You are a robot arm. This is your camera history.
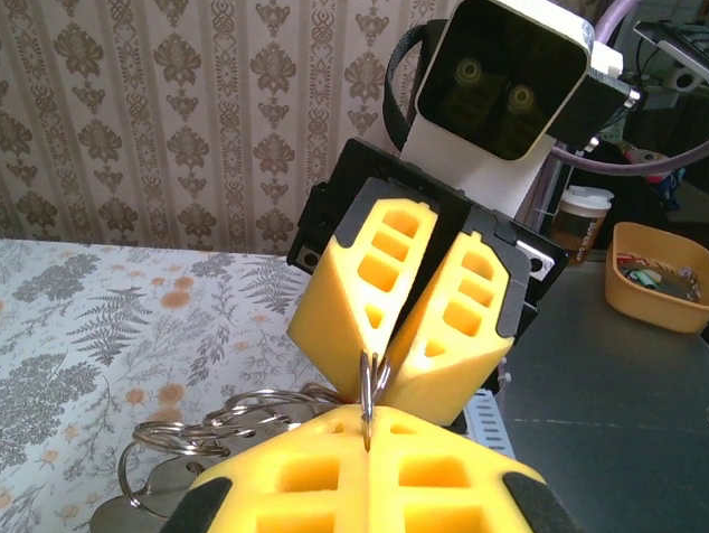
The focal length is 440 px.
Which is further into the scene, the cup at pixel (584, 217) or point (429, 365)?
The cup at pixel (584, 217).

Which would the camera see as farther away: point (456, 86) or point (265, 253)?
Point (265, 253).

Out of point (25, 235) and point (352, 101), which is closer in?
Point (352, 101).

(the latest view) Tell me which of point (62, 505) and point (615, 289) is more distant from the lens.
Point (615, 289).

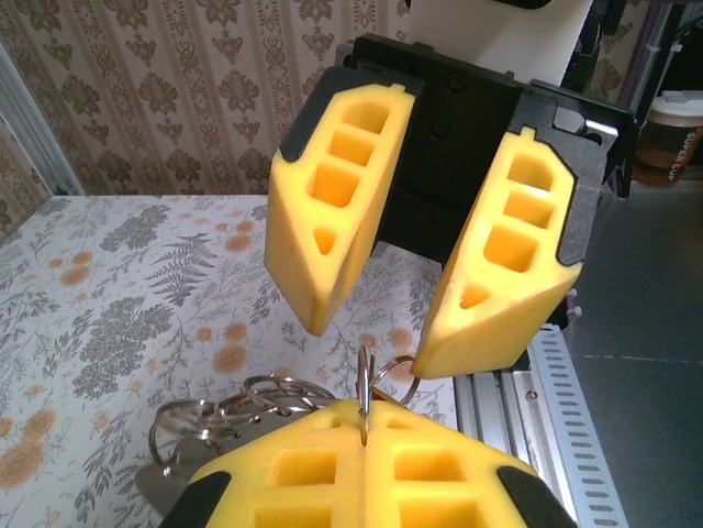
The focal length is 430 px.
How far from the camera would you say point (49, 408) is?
Approximately 46.1 centimeters.

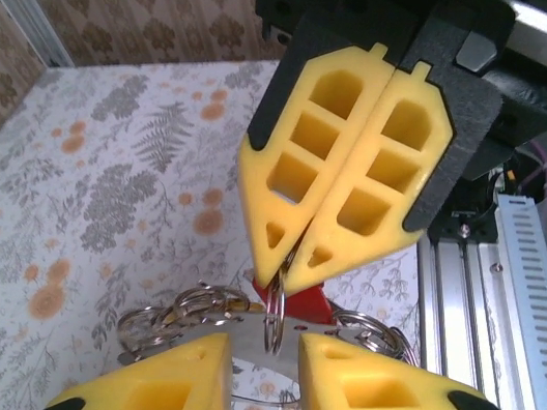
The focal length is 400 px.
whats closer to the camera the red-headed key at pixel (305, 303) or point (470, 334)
The red-headed key at pixel (305, 303).

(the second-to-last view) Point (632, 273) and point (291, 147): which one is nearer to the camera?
Point (291, 147).

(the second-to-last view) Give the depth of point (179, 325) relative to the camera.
Approximately 54.1 centimeters.

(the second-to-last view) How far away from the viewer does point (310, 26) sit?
Approximately 62.7 centimeters.

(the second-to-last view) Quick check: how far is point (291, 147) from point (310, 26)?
Approximately 61.9 centimeters.

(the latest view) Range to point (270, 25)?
Approximately 13.8 centimeters.

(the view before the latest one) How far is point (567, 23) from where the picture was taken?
Approximately 12.1 centimeters.

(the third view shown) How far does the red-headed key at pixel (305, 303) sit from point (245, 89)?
Approximately 60.6 centimeters.

